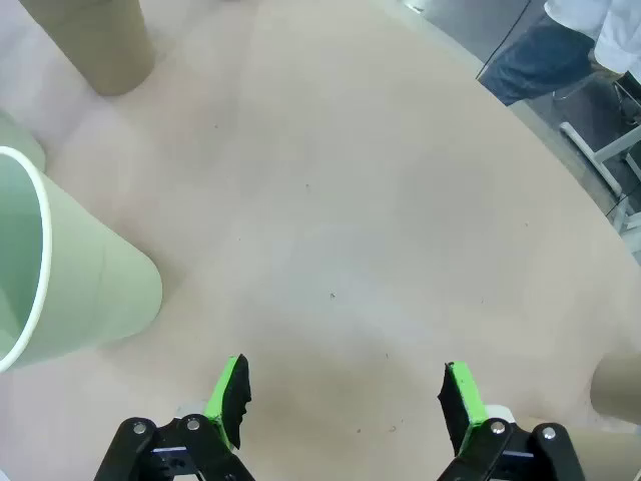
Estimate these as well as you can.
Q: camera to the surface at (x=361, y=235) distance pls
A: 26.5 cm
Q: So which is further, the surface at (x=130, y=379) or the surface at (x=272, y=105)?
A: the surface at (x=272, y=105)
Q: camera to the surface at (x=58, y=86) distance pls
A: 25.7 cm
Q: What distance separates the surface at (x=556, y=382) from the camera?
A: 26.5 cm
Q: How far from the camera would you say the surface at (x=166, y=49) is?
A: 27.5 cm
